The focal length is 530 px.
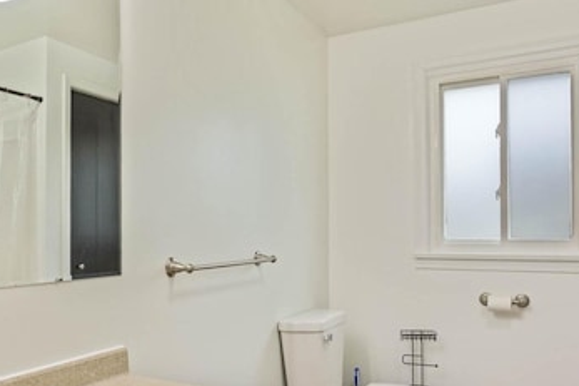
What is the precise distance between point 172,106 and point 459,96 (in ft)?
5.88

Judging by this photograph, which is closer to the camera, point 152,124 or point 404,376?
point 152,124

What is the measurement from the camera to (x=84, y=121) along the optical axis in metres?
1.40

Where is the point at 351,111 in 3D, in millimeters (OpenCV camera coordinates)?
(327, -452, 3159)

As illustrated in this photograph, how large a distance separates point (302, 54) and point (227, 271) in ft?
4.42

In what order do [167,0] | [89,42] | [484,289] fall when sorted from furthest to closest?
[484,289]
[167,0]
[89,42]

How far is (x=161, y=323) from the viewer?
1.65m

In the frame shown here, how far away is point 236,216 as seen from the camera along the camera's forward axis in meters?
2.14

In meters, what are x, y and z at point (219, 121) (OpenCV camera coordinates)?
(-0.28, -0.27, 2.07)

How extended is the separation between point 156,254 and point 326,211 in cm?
160

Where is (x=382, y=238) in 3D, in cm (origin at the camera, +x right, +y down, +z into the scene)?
(49, 26, 305)

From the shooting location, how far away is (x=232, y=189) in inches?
84.1

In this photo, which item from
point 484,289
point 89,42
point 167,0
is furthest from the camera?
point 484,289

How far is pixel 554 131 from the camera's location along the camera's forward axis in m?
2.87

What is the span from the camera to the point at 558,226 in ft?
9.24

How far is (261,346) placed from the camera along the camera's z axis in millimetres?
2300

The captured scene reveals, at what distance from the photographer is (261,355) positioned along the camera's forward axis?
230cm

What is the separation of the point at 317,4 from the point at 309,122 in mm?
580

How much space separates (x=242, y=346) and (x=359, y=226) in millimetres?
1195

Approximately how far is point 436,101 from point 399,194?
52cm

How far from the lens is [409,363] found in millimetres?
2950

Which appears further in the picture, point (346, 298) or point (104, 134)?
point (346, 298)
